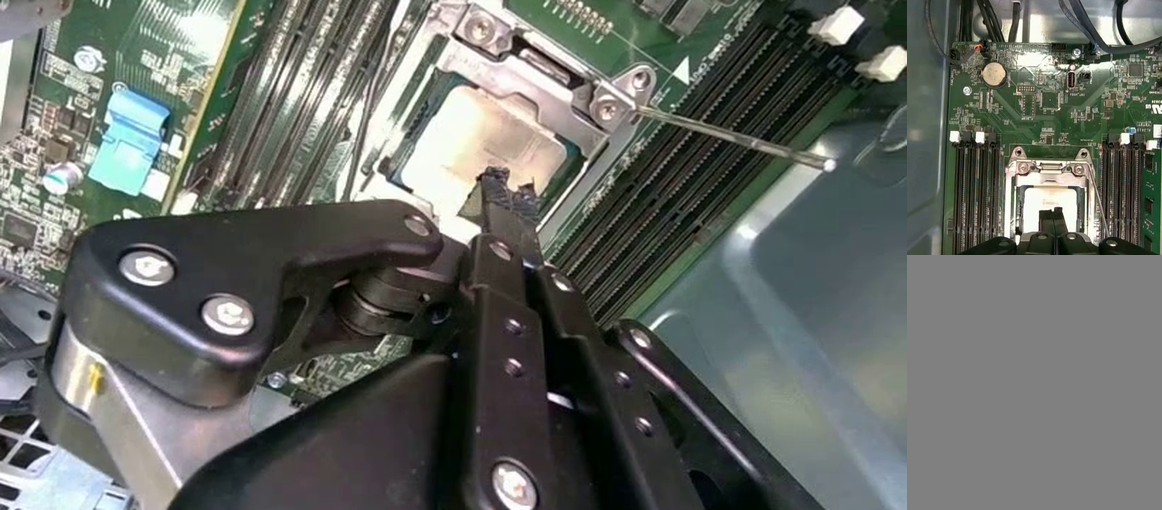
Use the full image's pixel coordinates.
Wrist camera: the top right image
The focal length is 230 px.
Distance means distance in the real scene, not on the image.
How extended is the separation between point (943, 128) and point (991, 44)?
8.4 cm

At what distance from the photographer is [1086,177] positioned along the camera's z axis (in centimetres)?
19.1

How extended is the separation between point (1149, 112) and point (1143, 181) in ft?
0.193

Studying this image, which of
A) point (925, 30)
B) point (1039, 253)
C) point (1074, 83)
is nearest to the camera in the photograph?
point (1039, 253)

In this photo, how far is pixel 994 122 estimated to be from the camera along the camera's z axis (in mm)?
201

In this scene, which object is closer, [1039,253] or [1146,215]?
[1039,253]

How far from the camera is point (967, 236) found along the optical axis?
0.196m

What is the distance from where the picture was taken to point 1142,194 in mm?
189

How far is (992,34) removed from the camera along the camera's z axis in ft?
0.700

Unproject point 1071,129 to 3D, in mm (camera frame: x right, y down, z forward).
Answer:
(32, 1, 199)

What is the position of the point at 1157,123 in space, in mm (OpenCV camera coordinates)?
(106, -4, 197)

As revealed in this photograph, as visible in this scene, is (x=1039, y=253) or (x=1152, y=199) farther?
(x=1152, y=199)

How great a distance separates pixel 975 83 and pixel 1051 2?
0.107 meters

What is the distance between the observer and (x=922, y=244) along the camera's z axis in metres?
0.172

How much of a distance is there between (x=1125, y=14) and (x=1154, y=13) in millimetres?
27

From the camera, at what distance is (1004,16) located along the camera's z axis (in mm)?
221

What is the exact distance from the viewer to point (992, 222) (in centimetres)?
19.6
